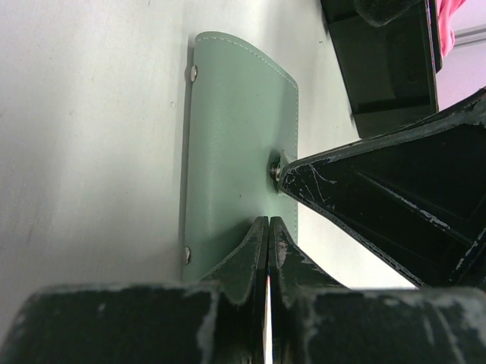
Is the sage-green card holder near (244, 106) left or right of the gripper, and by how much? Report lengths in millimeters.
left 10 mm
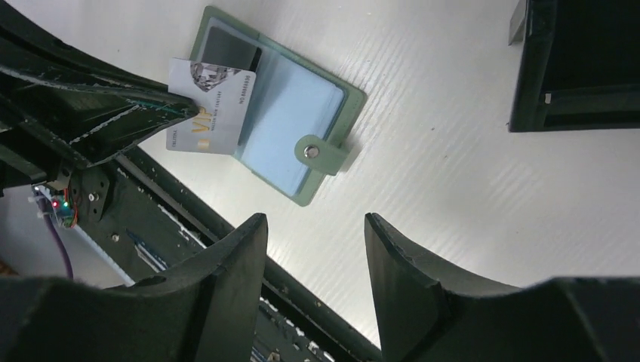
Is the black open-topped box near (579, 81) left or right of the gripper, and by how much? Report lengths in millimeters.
right 123 mm
